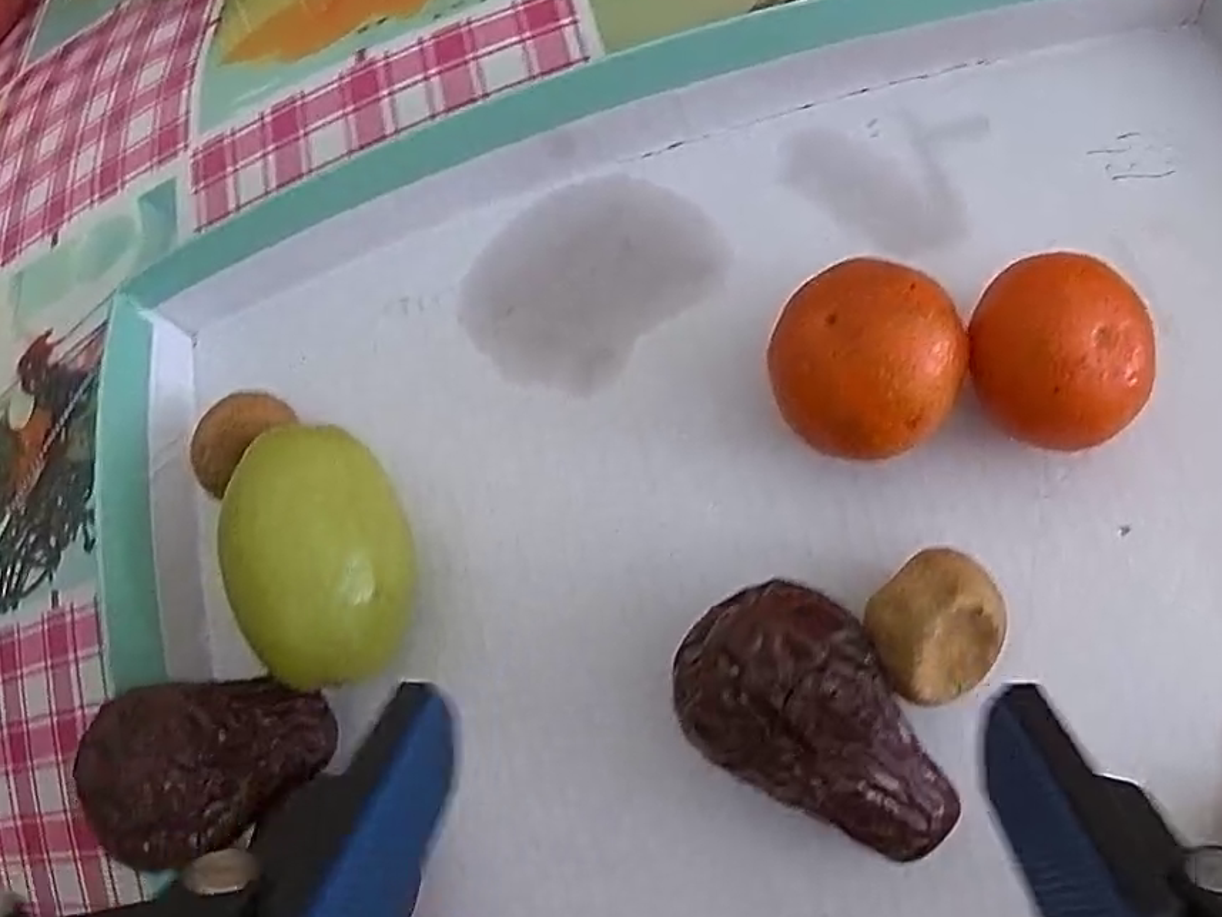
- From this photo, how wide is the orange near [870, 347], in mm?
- Just about 33 millimeters.
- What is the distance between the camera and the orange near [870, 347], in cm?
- That's 13.9 centimeters.
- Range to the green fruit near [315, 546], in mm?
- It's roughly 141 millimeters from the lens.
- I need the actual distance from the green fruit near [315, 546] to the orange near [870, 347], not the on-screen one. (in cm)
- Around 10.0 centimeters, point to point.
